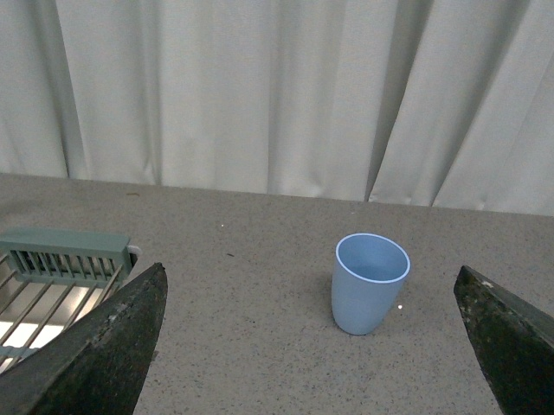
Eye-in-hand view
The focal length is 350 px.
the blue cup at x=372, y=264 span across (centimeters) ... 7.0
